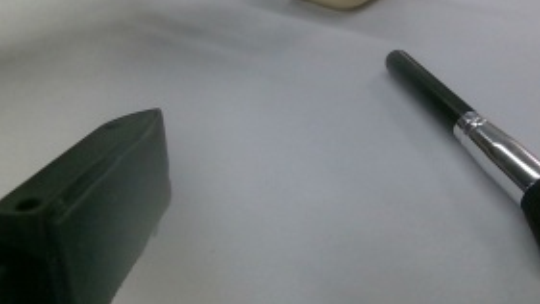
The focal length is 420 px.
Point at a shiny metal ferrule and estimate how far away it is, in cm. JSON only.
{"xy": [510, 164], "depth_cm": 18.3}
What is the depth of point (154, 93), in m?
0.274
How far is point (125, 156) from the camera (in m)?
0.070
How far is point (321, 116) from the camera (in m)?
0.244
